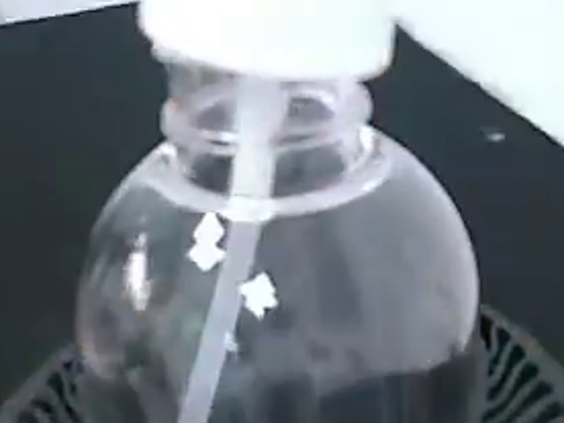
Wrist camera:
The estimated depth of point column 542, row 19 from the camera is 0.476 meters.
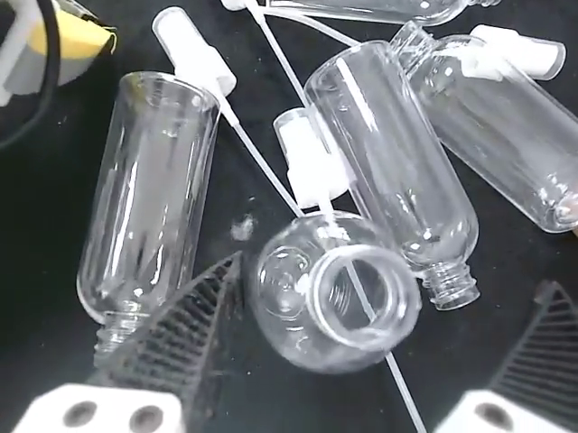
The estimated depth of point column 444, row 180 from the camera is 0.166 meters.
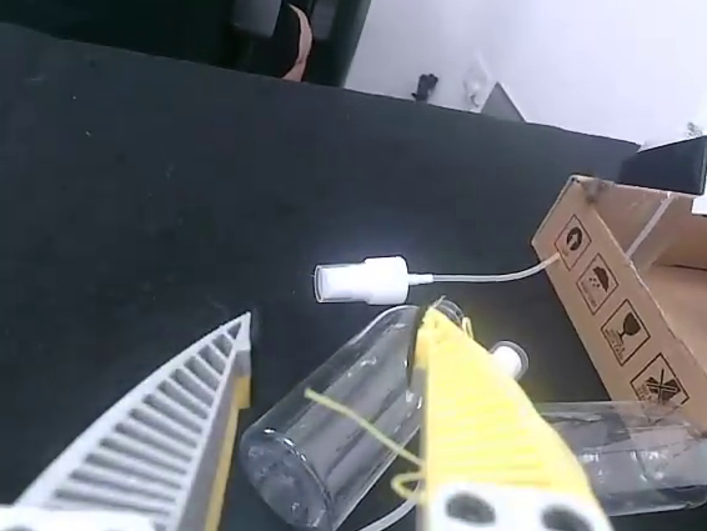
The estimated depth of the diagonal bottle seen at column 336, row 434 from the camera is 0.184 meters.
